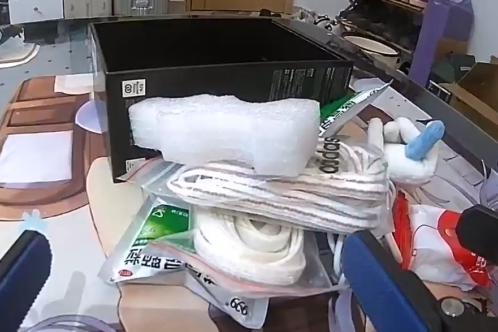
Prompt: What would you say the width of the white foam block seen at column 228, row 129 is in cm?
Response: around 3.0 cm

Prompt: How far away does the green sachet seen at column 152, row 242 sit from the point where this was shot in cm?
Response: around 13.9 cm

